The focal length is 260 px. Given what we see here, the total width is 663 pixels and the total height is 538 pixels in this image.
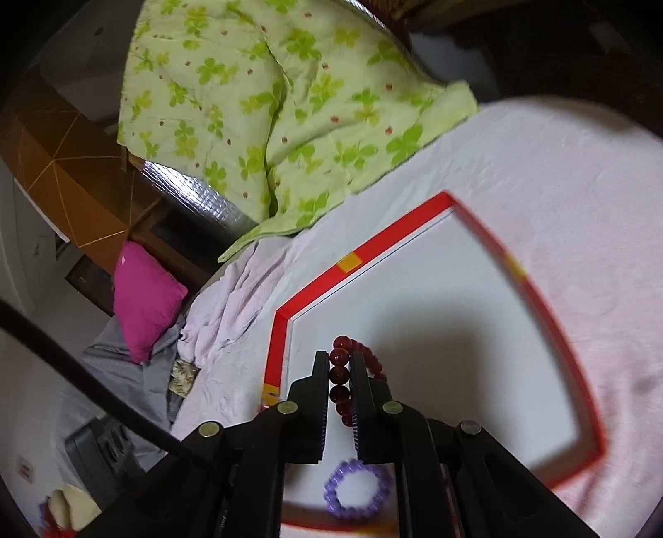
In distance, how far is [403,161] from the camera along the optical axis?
418 mm

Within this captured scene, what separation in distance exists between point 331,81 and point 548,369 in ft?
2.479

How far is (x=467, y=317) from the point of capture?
175 millimetres

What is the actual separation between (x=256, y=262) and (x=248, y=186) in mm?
331

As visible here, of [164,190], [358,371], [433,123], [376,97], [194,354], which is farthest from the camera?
[164,190]

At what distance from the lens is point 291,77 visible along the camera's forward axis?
527 millimetres

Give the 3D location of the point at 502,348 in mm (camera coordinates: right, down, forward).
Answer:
(112, 38, 143)

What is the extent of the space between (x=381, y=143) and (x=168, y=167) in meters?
0.758

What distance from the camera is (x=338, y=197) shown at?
507 millimetres

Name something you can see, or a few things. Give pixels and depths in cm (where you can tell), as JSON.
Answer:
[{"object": "tray", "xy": [359, 250], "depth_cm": 28.7}, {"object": "purple bead bracelet", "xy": [358, 491]}]

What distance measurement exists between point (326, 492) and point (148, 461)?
763 mm

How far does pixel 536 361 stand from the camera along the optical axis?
12.0 cm

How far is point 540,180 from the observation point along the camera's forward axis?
0.180 m

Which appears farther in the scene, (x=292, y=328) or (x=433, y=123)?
(x=433, y=123)

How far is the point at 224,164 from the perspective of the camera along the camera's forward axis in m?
0.693

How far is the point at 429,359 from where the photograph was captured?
179 mm

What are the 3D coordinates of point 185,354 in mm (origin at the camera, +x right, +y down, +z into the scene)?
(-451, 187, 647)

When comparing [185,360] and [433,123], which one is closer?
[433,123]
